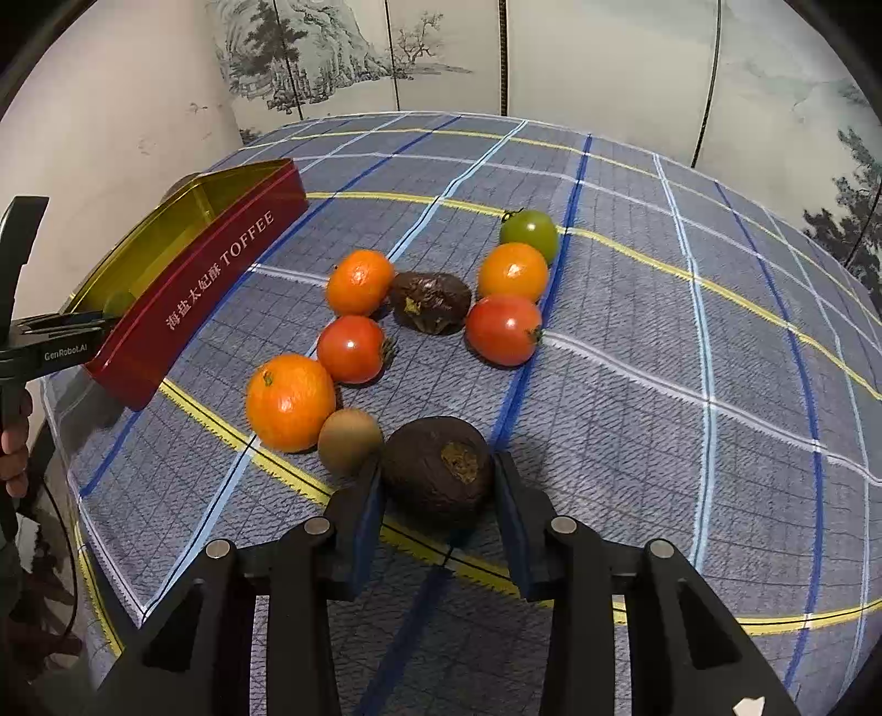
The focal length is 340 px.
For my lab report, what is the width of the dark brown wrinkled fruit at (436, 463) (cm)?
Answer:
In reality, the dark brown wrinkled fruit at (436, 463) is 3.5 centimeters wide.
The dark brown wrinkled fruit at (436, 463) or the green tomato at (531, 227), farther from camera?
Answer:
Comparing the green tomato at (531, 227) and the dark brown wrinkled fruit at (436, 463), the more distant object is the green tomato.
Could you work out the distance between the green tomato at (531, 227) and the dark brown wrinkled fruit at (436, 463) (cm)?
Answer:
Going straight from the green tomato at (531, 227) to the dark brown wrinkled fruit at (436, 463) covers 13.9 centimeters.
